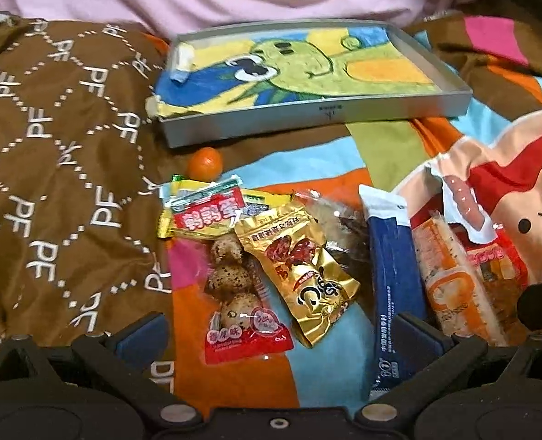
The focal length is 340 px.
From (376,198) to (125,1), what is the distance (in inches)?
18.10

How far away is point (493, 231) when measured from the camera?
0.853 feet

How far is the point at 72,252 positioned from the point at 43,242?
25 mm

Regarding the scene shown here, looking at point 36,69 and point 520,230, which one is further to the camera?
point 36,69

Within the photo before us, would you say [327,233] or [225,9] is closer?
[327,233]

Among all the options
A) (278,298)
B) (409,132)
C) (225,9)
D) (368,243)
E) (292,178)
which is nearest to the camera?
(278,298)

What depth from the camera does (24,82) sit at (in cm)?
27.0

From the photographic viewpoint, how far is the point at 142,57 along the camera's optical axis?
13.80 inches

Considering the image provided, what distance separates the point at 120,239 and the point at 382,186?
0.235 m

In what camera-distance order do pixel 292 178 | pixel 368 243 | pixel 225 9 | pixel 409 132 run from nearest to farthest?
1. pixel 368 243
2. pixel 292 178
3. pixel 409 132
4. pixel 225 9

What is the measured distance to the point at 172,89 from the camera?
0.364 meters

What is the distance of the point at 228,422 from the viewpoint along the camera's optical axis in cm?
5.6

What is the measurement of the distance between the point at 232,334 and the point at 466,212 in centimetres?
21.7

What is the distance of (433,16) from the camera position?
1.626ft

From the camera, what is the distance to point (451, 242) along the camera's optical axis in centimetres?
22.1

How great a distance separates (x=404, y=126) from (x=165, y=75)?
277 mm

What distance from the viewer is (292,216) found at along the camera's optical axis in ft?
0.879

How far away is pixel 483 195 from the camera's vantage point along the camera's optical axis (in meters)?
0.298

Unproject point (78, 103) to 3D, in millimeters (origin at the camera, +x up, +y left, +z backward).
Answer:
(114, 187, -283)

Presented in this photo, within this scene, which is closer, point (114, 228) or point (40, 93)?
point (114, 228)

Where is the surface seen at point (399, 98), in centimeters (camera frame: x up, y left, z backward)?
(12.7, -13.2, -32.3)

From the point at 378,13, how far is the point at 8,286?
2.071 ft

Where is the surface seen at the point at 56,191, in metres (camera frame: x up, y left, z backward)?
(0.024, 0.174, -0.240)
